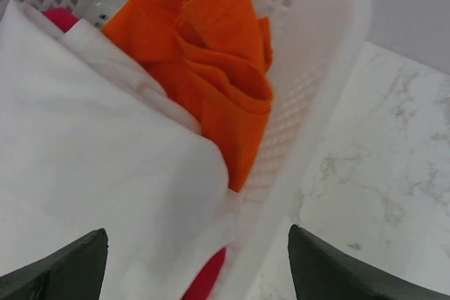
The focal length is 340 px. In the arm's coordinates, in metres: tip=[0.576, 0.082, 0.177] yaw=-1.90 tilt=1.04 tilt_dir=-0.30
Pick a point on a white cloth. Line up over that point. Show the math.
White cloth: pixel (62, 157)
Spot straight below the gripper: (202, 240)
Gap right in the image: about -0.095 m
Gap up in the image: about 0.057 m
Image right, in the arm's axes = (cos(yaw), sin(yaw)) = (cos(-1.90), sin(-1.90)) = (-0.323, -0.946)
Image up, in the arm's axes = (-sin(yaw), cos(yaw)) = (0.946, -0.323)
Move = gap right * image right + gap up * image up = -0.095 * (-0.323, -0.946) + 0.057 * (0.946, -0.323) = (0.085, 0.071) m
Target = tip + move = (0.576, 0.082) + (0.085, 0.071) = (0.661, 0.153) m
Distance to move = sqrt(0.085^2 + 0.071^2) = 0.111 m
Lined up before moving (within 0.02 m)? 0.111 >= 0.02, so no
